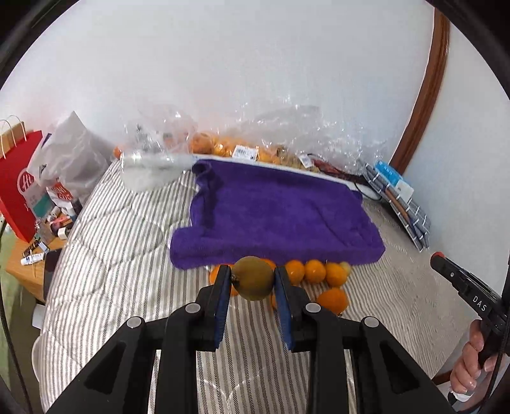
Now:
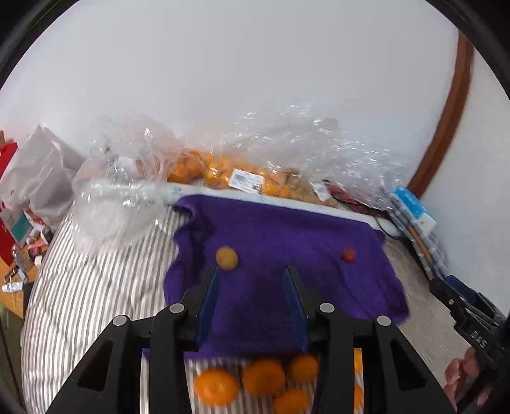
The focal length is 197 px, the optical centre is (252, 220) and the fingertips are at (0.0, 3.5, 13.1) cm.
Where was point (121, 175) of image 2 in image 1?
[150, 148]
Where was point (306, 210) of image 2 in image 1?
[294, 172]
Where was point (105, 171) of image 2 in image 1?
[136, 145]
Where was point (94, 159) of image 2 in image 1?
[130, 134]
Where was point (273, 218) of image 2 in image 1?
[267, 177]
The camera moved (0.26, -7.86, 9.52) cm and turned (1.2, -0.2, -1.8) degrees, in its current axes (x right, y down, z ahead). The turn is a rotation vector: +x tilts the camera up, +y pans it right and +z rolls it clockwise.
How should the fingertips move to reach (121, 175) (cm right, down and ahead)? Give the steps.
Match in image 1: (150, 148)
Lens distortion: too large to triangulate
Depth by eye ≈ 21.2 cm
Right of the camera ≈ -17.2 cm
Down from the camera ≈ -5.9 cm
Offset = (right, down, depth) - fingertips = (-17.2, -5.9, 21.2) - (0.0, 3.5, 13.1) = (-17.2, -9.4, 8.1) cm
Between the fingers? no
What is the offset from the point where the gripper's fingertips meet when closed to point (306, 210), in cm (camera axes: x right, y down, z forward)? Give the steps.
Match in image 1: (294, 172)
Lens distortion: too large to triangulate
Depth by eye ≈ 31.8 cm
Right of the camera ≈ 9.1 cm
Down from the camera ≈ -1.6 cm
Offset = (right, down, depth) - fingertips = (9.1, -1.6, 31.8) - (0.0, 3.5, 13.1) = (9.1, -5.1, 18.7) cm
Between the fingers? no
